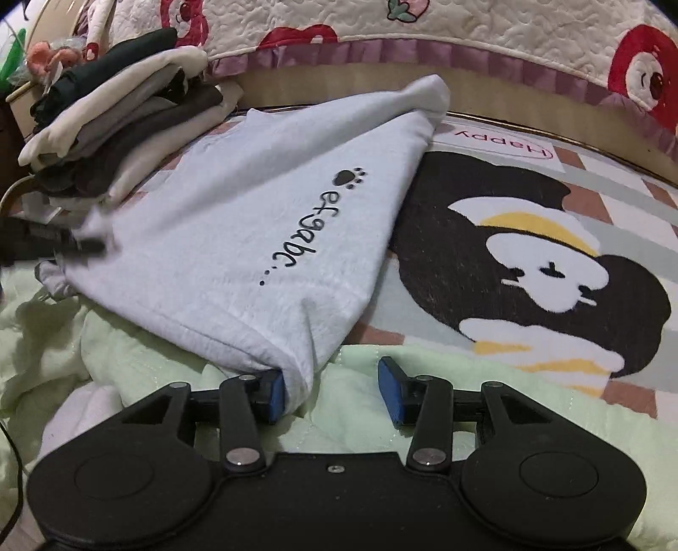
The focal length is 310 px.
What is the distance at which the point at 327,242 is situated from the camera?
219 mm

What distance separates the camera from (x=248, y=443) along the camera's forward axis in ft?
0.20

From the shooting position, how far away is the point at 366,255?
0.686 ft

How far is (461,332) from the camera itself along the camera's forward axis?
0.615 feet

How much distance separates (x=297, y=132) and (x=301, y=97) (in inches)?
12.12

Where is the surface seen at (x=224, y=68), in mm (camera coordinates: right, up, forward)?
(-224, 462, 491)

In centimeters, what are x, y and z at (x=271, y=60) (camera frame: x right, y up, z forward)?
(-12.6, 46.6, 49.0)

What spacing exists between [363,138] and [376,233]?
0.550 feet

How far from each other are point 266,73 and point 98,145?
36.8cm

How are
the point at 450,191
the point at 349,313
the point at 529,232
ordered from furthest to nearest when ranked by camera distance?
the point at 450,191, the point at 529,232, the point at 349,313

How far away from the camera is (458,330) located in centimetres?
18.9

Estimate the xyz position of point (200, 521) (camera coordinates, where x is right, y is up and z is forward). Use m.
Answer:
(-0.023, -0.038, 0.039)

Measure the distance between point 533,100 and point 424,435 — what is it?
0.56m

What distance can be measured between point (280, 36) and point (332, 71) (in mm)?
123

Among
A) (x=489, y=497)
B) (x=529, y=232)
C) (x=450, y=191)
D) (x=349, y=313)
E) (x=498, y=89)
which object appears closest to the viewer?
(x=489, y=497)

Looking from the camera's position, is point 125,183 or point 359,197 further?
point 125,183

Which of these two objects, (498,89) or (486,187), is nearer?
(486,187)

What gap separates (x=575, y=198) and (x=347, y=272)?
29.2 centimetres

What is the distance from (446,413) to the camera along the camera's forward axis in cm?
7.4

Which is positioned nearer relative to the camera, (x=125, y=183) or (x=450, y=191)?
(x=450, y=191)

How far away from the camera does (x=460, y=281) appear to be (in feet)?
0.70

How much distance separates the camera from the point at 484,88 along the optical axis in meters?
0.40

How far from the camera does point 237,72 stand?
50.2cm
